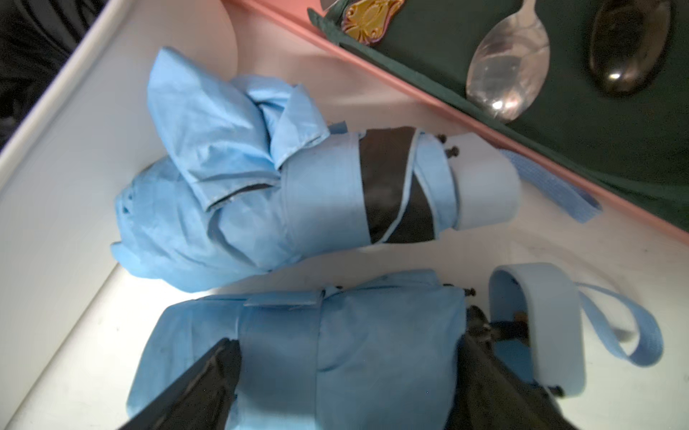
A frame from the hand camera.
The dark green cloth @ <620, 139>: still ahead of the fingertips after they advance 0.09 m in the direction they face?
=> No.
fingertips—the pink tray @ <290, 20> distance? Give it in metres.
=> 0.17 m.
How far sideways must you move the gripper to be aligned with the dark green cloth @ <620, 139>? Give it in metres.
=> Right by 0.14 m.
